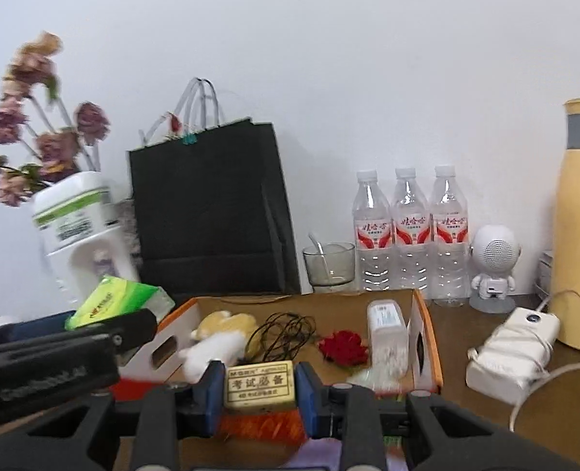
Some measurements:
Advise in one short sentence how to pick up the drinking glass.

Grip it gently around its sides and keep it upright so it doesn't break or spill.

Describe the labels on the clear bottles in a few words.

Red and white with Chinese characters

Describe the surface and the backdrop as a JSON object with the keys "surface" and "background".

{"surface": "brown tabletop", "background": "plain white wall"}

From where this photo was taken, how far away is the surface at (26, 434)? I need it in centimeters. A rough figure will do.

5

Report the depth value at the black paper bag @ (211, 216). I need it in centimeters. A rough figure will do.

55

